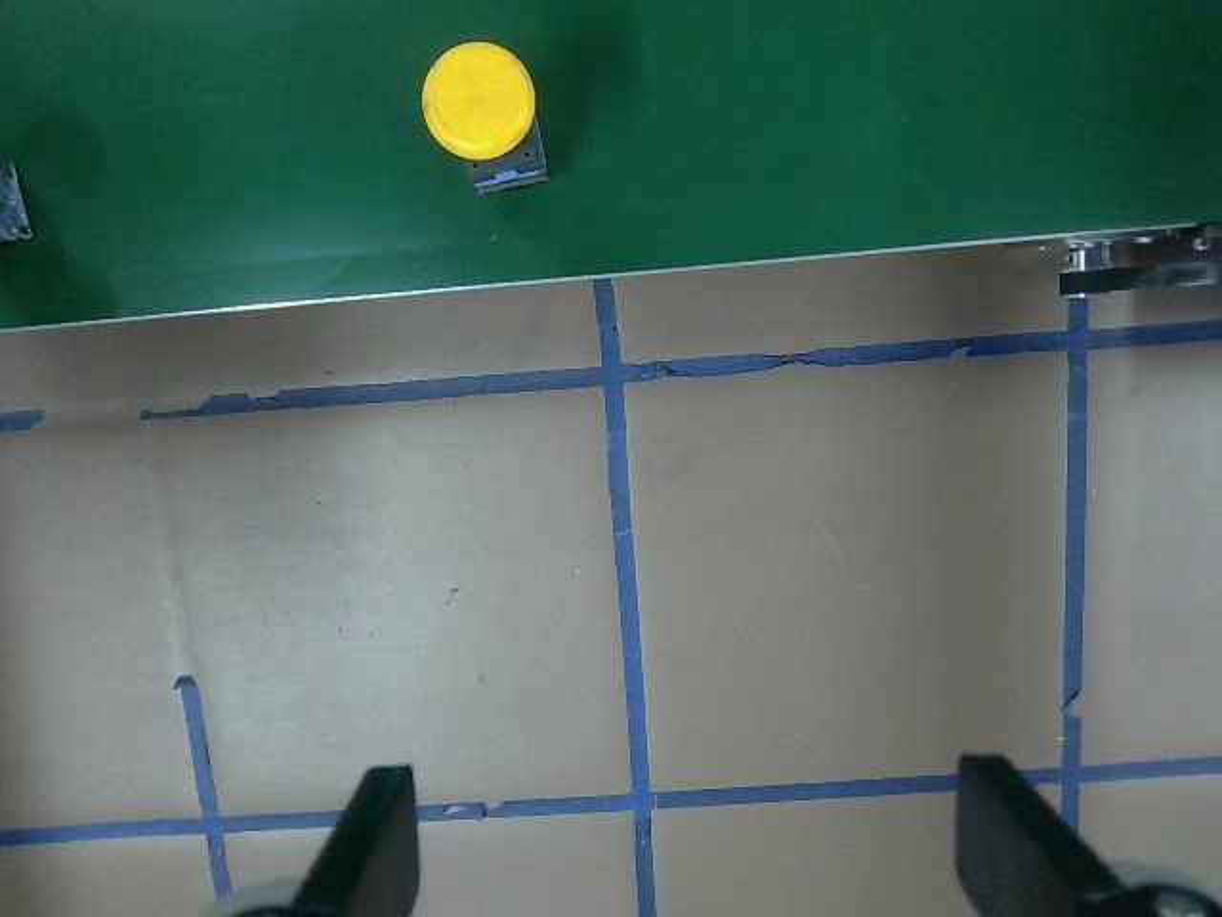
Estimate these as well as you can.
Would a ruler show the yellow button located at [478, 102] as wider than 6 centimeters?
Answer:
nope
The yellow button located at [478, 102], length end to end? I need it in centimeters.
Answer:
5.8 centimeters
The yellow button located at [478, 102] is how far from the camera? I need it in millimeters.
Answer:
328 millimeters
